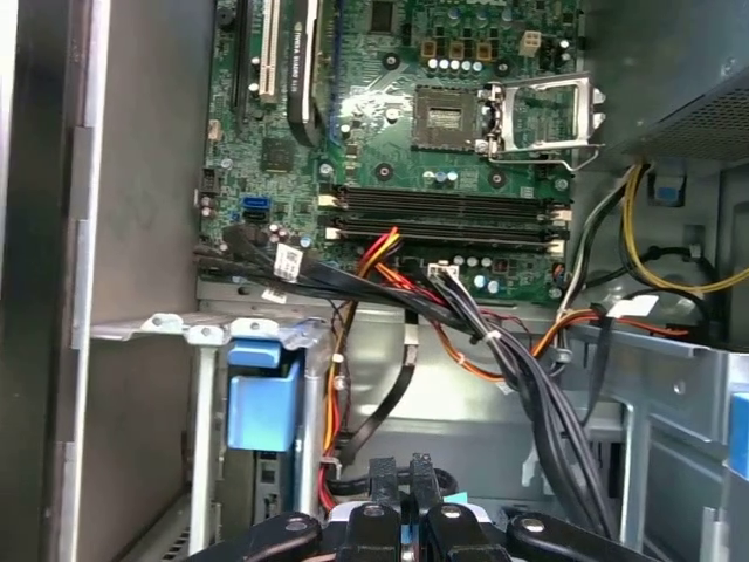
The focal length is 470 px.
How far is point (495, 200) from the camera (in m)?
0.303
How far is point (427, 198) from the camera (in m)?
0.303
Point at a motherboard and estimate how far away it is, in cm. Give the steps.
Pixel: (435, 120)
Endpoints: (210, 118), (578, 156)
Size in pixels = sqrt((578 - 210)^2 + (156 - 118)^2) = 370 px
Actual size ≈ 24.0 cm
Distance = focal length * actual size / size in pixels = 470 * 24.0 / 370 = 30.5 cm
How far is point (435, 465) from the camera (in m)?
0.325
